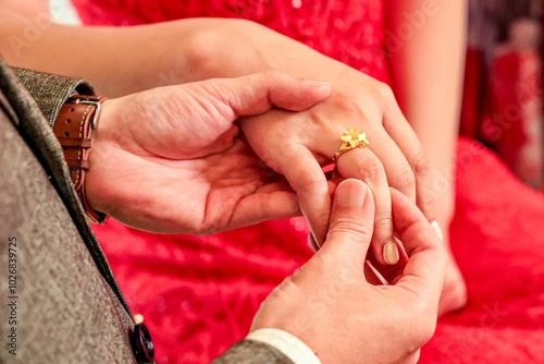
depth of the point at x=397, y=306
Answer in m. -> 0.375 meters
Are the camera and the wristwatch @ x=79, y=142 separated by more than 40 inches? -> Nope
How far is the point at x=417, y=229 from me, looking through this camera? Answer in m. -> 0.413 meters
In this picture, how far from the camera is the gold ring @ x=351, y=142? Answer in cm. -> 43.7 centimeters
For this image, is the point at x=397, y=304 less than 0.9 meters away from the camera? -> Yep
